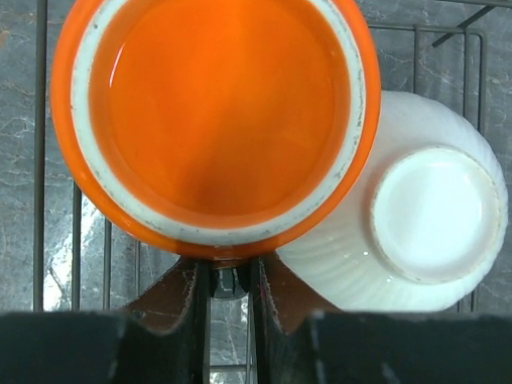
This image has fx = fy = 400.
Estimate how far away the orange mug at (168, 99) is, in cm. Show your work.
True size ≈ 7.7 cm
Endpoints: (50, 99), (379, 99)
Size in pixels = 379 − 50 = 329 px
Distance = focal length × true size / size in pixels = 400 × 7.7 / 329 = 9.4 cm
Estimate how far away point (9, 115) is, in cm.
21.9
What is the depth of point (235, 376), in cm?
23.6
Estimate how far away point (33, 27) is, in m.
0.220
